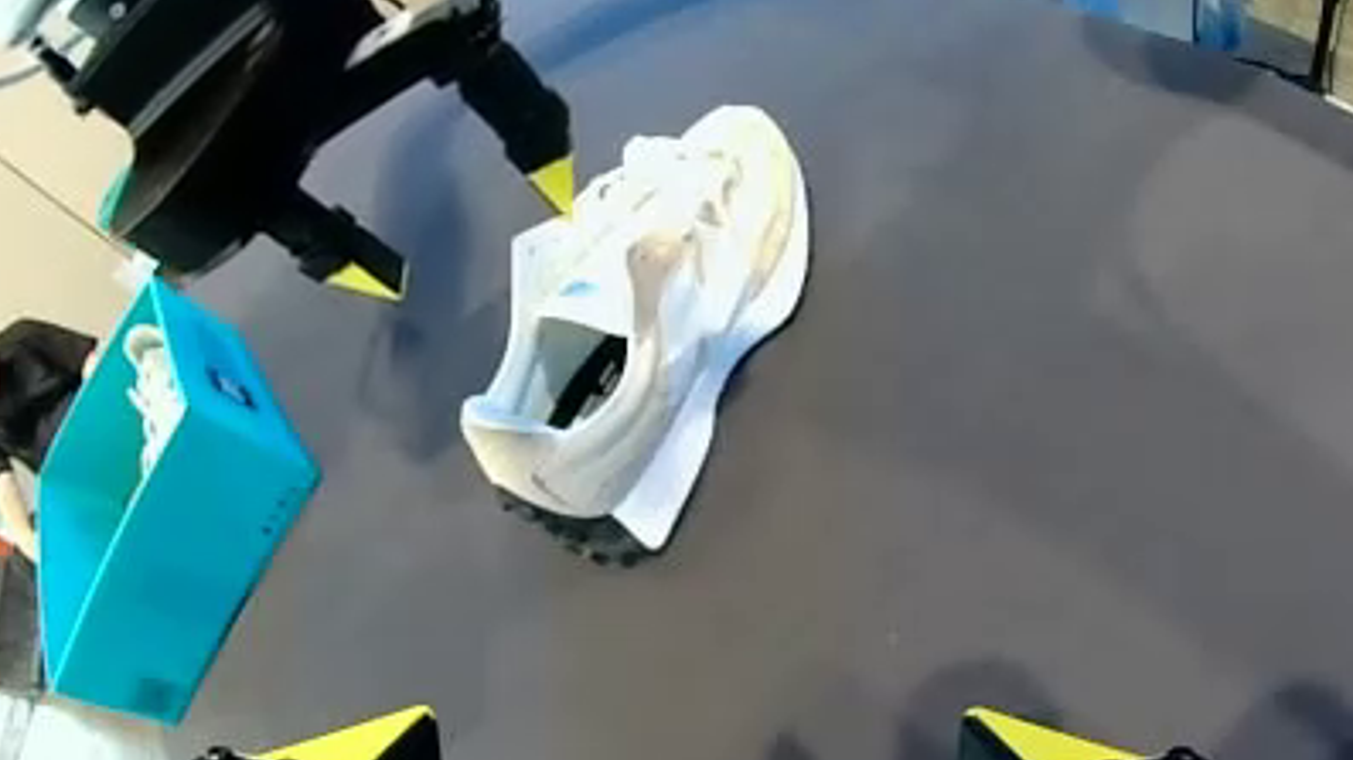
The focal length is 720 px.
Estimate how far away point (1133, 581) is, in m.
0.282
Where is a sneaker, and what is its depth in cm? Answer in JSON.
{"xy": [645, 315], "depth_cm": 33.0}
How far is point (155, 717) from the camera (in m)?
0.486
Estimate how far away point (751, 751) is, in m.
0.322
